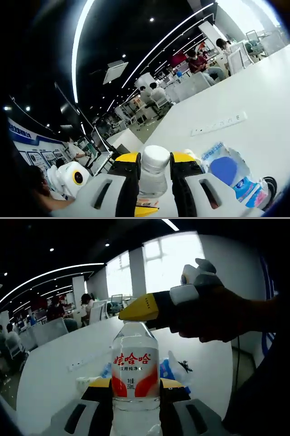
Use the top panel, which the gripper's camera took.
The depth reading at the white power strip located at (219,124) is 0.38 meters.
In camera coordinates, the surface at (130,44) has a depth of 2.61 meters.
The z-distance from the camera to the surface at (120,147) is 1.89 meters.
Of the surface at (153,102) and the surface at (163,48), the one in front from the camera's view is the surface at (153,102).
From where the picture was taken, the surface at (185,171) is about 0.07 meters away.
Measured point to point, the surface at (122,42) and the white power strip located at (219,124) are 3.16 meters apart.
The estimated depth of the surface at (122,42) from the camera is 2.29 meters.
